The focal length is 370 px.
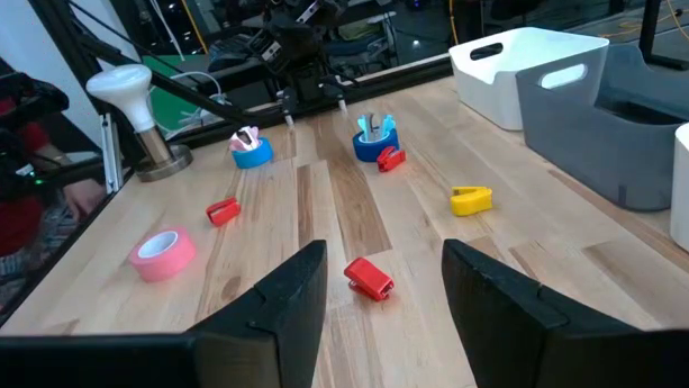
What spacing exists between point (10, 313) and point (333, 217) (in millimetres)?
356

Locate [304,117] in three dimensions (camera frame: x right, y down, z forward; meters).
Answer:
(-0.078, -0.150, 0.714)

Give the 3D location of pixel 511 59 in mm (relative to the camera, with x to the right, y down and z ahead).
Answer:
(273, -220, 577)

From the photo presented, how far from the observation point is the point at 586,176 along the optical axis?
323mm

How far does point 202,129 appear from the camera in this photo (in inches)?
29.27

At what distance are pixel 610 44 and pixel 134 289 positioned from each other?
0.59 meters

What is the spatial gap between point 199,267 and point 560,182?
0.37 metres

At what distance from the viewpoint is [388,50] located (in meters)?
3.36

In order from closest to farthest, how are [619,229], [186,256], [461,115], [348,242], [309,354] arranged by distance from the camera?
[309,354], [619,229], [348,242], [186,256], [461,115]

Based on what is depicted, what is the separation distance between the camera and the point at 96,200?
1.991 feet

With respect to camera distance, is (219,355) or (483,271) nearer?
(219,355)

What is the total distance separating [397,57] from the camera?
3389mm

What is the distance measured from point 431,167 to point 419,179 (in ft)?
0.09

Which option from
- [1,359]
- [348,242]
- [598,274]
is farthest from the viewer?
[348,242]

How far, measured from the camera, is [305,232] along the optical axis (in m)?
0.38

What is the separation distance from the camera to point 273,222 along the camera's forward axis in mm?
417

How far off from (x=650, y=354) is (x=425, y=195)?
0.35 metres

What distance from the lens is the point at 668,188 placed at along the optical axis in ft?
0.86

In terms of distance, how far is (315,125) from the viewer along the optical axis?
0.66 metres

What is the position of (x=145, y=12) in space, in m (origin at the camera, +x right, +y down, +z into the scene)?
(-1.958, -1.784, 3.608)

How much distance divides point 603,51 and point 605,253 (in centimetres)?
27.4

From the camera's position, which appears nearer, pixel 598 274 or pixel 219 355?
pixel 219 355

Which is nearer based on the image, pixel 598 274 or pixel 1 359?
pixel 1 359
